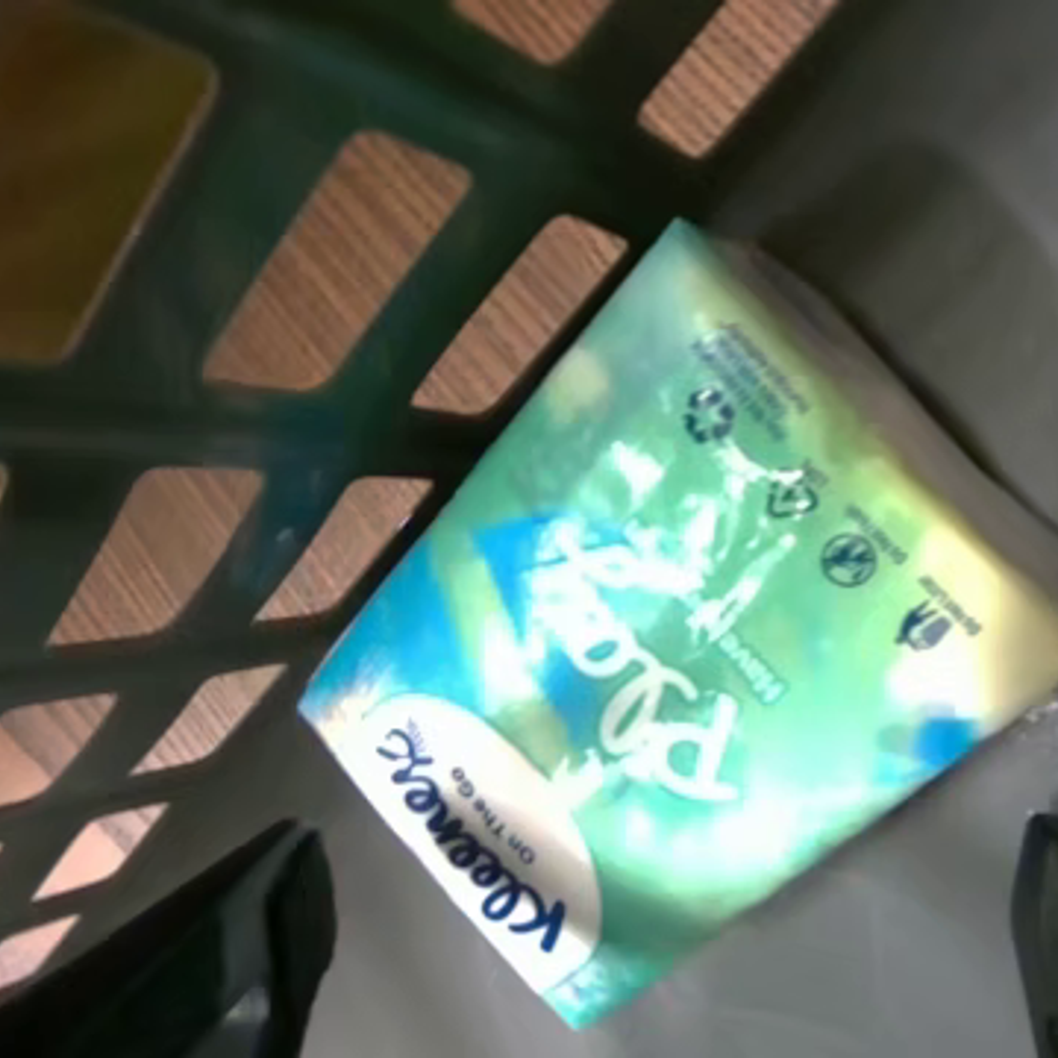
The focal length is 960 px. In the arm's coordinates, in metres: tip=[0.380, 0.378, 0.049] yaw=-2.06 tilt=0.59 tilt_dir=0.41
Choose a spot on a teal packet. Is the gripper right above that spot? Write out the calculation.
Teal packet: at (727, 606)
Going straight down, the gripper lands at: (664, 868)
Error right in the picture: about 0.007 m
Error up in the picture: about 0.027 m
Picture right, in the arm's axes = (cos(yaw), sin(yaw)) = (cos(-2.06), sin(-2.06)) = (-0.470, -0.883)
Picture up, in the arm's axes = (-sin(yaw), cos(yaw)) = (0.883, -0.470)
Move = error right * picture right + error up * picture up = 0.007 * (-0.470, -0.883) + 0.027 * (0.883, -0.470) = (0.021, -0.019) m
New position = tip + move = (0.380, 0.378) + (0.021, -0.019) = (0.401, 0.359) m
Distance to move = sqrt(0.021^2 + (-0.019)^2) = 0.028 m
Lined up (within 0.02 m)? 0.028 >= 0.02, so no
